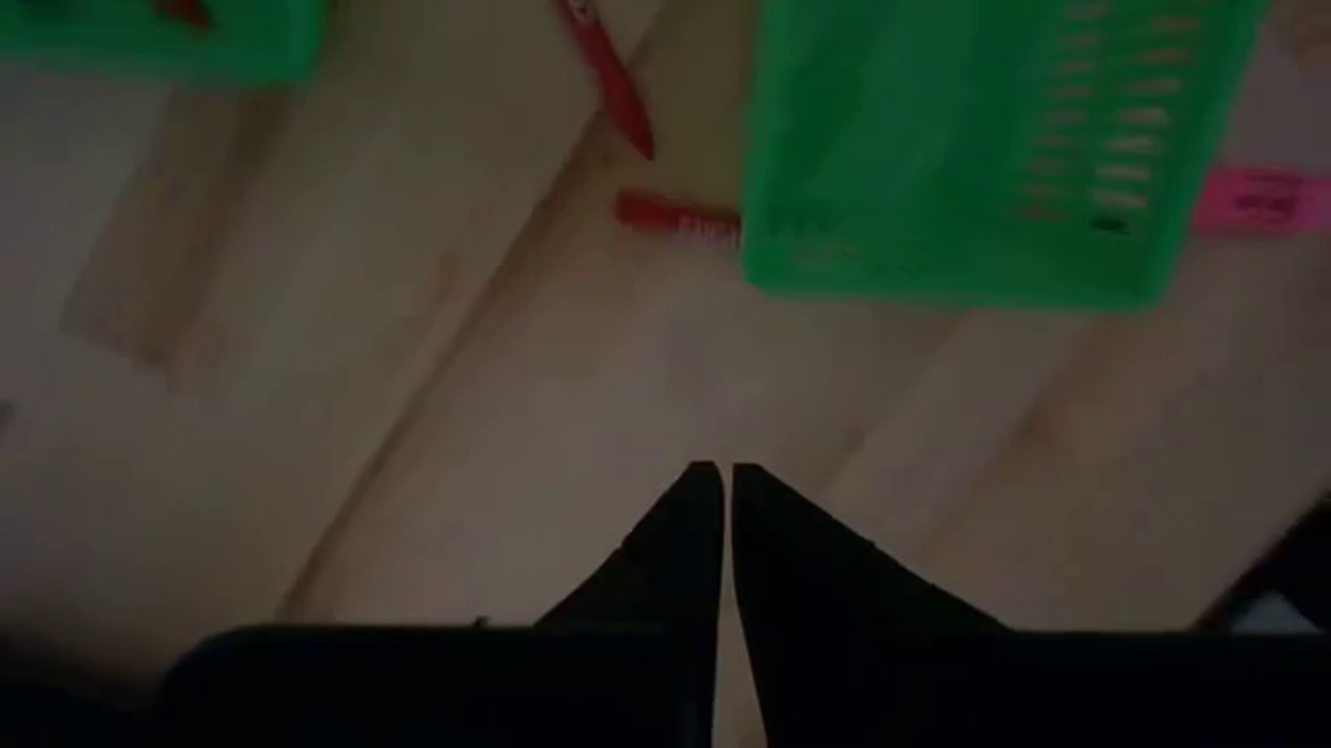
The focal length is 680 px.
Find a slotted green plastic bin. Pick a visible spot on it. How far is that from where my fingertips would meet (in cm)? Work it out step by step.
Where the fingertips would meet: pixel (732, 497), depth ≈ 11.0 cm
Slotted green plastic bin: pixel (982, 131), depth ≈ 21.2 cm
Forward = object depth − fingertip depth = 21.2 − 11.0 = 10.2 cm
Right of the fingertips ≈ 8.9 cm
Down from the fingertips ≈ -9.8 cm
Total distance = √(forward² + right² + down²) = √(10.2² + 8.9² + (-9.8)²) = 16.7 cm
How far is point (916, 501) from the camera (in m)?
0.263
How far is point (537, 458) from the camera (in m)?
0.231
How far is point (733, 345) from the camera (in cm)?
22.7
